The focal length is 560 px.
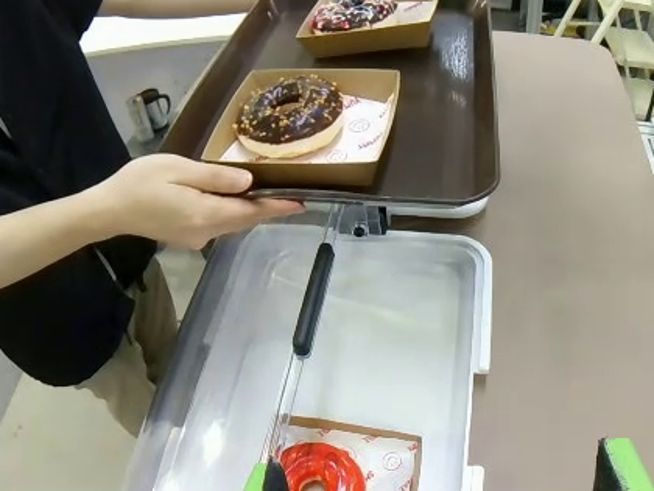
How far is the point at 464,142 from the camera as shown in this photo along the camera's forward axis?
47.4cm

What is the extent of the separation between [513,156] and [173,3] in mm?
521

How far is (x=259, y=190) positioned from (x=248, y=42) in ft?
0.864

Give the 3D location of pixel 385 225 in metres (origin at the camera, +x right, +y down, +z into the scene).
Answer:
(0.068, -0.024, 0.659)

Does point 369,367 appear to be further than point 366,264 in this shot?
No

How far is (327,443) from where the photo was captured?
0.502 metres

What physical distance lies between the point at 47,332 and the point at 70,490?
3.320ft

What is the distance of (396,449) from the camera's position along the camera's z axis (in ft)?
1.623

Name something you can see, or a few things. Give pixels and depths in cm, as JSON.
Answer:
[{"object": "red donut", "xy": [319, 487], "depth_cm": 47.0}]

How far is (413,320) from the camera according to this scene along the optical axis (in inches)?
23.48

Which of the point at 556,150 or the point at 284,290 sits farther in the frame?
the point at 556,150

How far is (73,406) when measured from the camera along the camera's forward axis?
1.598m

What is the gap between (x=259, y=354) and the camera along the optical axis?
58.5cm

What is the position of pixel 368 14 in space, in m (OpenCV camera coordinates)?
(0.039, -0.245, 0.566)

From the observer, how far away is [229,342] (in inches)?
23.46

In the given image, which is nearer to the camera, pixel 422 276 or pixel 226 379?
pixel 226 379

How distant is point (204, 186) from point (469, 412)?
1.025ft

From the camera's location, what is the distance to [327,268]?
412 mm
